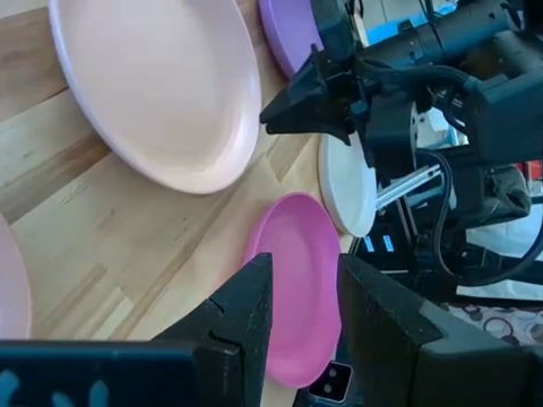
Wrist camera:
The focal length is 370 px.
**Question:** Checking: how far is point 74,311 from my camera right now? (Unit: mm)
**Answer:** Looks like 213 mm.

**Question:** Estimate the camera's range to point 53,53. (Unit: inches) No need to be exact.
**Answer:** The camera is 9 in from point 53,53.

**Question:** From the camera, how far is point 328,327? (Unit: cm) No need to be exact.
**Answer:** Looks like 43 cm.

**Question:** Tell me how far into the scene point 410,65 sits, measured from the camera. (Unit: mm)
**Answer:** Around 283 mm.

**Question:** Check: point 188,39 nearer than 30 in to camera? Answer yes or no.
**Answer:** Yes.

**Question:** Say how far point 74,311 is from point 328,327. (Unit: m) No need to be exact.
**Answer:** I get 0.30 m.

